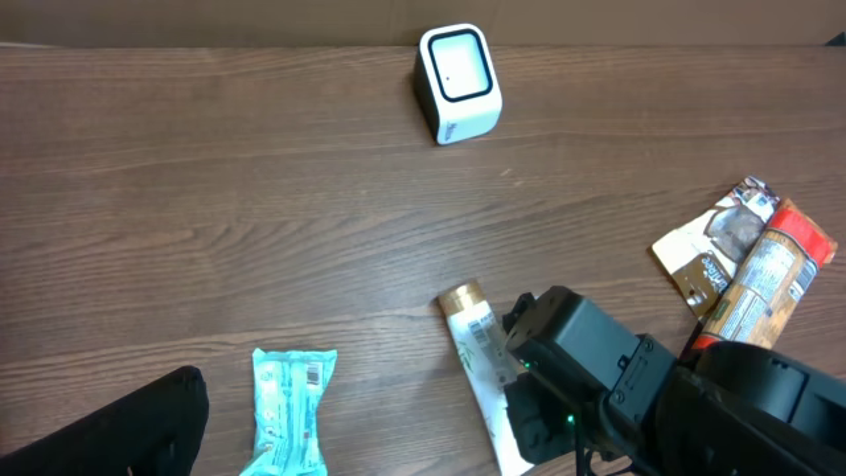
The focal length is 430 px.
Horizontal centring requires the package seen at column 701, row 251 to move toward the left.
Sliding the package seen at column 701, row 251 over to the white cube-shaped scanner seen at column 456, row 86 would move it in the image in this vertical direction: up.
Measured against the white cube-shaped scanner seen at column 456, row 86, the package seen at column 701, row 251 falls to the right in the image.
